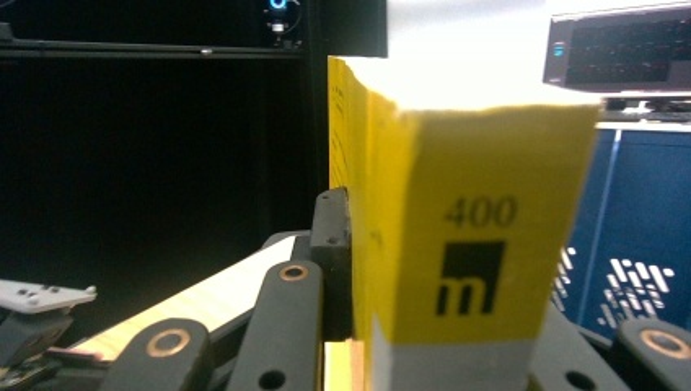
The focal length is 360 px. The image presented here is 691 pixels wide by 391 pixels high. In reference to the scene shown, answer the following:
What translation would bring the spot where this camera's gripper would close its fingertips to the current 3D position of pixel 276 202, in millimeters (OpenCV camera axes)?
(-348, 33, 1646)

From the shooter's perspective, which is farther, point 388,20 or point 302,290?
point 388,20

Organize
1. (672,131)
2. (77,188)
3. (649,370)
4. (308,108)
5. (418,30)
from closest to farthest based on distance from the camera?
(649,370) → (672,131) → (77,188) → (308,108) → (418,30)

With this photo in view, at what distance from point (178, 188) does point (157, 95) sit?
0.340m

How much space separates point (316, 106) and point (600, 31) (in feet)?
4.047

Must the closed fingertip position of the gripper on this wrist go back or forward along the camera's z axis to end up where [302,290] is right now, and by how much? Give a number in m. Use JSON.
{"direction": "back", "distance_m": 0.044}

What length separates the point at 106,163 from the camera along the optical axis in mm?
1131

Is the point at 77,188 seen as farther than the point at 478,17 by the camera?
No

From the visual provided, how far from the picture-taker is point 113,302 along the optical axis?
1.228 metres

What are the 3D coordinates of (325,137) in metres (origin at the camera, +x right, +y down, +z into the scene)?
(-0.095, -0.276, 1.712)

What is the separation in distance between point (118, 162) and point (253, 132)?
21.82 inches

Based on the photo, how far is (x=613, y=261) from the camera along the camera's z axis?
1.237ft

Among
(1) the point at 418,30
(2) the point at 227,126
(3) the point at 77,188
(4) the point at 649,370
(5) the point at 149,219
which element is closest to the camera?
(4) the point at 649,370

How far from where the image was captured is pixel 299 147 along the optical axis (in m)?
1.726

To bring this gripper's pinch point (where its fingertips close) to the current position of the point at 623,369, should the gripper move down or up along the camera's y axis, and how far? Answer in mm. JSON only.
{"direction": "down", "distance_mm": 23}

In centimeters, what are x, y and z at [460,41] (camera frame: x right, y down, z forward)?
(57.5, -76.3, 175.4)

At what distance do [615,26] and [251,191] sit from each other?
66.00 inches

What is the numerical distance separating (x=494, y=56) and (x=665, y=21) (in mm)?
614

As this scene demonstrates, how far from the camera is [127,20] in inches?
44.93

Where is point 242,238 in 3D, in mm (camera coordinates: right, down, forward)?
(-473, 202, 1632)

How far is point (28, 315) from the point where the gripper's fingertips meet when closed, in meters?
0.280

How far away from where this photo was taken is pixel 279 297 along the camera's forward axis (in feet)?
0.220

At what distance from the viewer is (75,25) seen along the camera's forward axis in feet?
3.424

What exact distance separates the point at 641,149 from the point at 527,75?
1.520 metres

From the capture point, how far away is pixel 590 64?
4.921 feet

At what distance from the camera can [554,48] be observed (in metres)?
1.555

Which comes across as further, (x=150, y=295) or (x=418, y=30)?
(x=418, y=30)
